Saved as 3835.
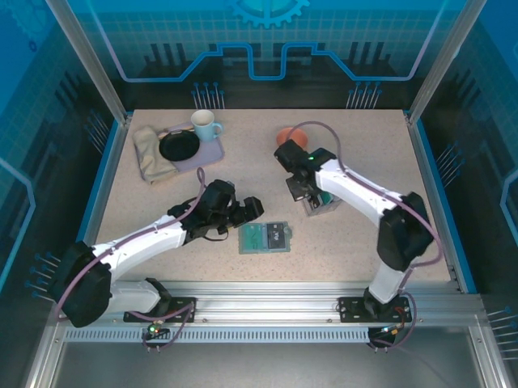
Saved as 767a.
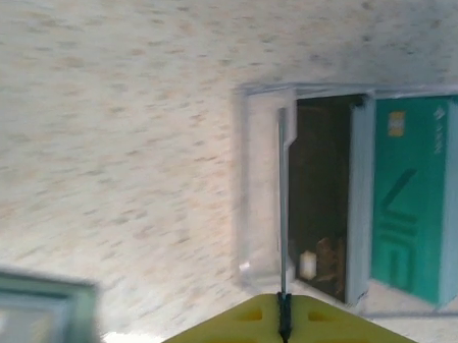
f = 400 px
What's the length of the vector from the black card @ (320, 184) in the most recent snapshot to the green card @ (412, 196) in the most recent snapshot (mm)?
It's about 39 mm.
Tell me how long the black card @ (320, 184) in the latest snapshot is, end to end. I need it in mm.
Probably 86 mm.
